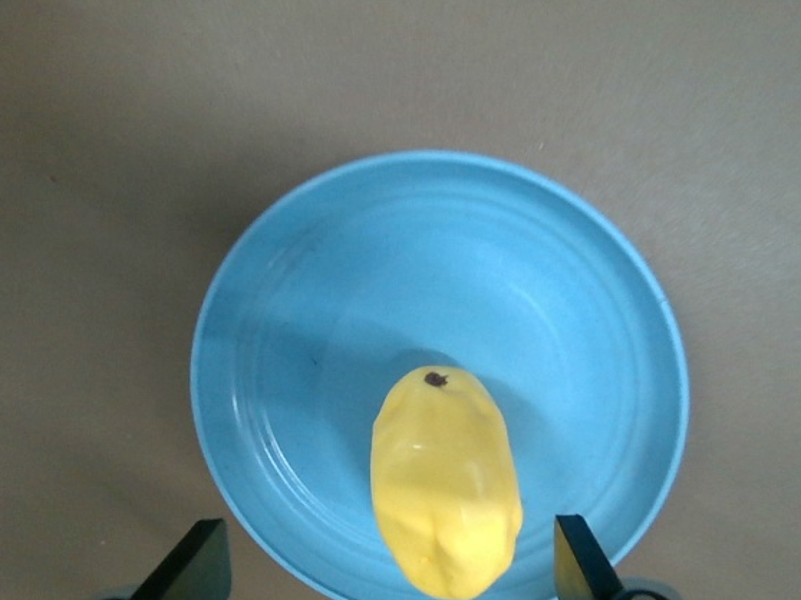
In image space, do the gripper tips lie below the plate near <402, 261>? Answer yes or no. Yes
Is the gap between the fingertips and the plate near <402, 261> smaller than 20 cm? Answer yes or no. Yes
